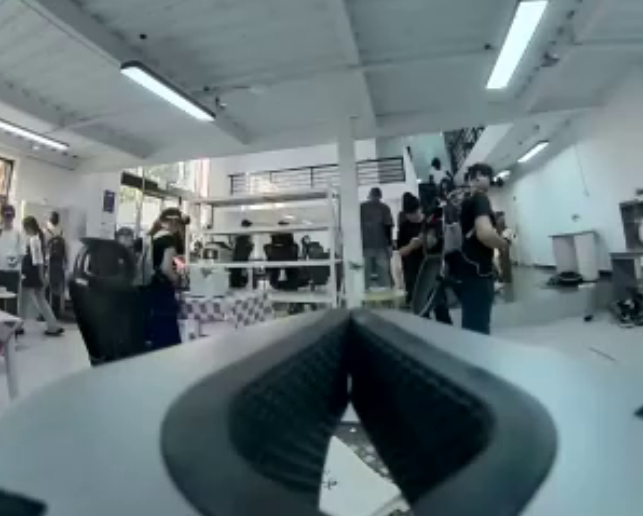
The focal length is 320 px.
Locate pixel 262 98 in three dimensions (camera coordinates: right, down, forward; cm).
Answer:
(-71.3, -178.4, 337.2)

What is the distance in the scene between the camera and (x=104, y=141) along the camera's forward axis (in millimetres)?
3966

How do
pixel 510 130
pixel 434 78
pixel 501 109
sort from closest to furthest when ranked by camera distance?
pixel 434 78
pixel 501 109
pixel 510 130

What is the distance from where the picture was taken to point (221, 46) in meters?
2.35

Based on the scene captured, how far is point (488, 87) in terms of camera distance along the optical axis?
245.0 centimetres

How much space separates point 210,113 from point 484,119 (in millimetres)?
3440

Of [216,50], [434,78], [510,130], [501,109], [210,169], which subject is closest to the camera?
[216,50]

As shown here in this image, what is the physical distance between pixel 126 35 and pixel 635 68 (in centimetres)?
542.8

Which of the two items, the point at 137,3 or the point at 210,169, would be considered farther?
the point at 210,169

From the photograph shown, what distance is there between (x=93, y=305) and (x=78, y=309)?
0.407 feet

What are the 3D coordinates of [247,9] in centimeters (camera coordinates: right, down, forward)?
(-60.1, -178.9, 190.9)

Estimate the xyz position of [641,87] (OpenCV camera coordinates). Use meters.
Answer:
(3.727, -1.649, 2.379)

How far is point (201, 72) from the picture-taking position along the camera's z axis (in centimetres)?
276.2

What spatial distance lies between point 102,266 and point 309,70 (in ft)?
8.48

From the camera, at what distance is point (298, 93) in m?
3.30

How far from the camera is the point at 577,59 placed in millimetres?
2404

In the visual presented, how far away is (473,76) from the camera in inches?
115.86

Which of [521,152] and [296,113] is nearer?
[296,113]

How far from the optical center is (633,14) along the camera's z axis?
5.262 ft

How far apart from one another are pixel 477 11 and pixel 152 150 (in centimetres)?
474.1

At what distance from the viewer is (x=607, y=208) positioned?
3.64 metres

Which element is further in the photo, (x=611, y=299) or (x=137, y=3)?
(x=611, y=299)

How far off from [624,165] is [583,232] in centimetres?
121.5
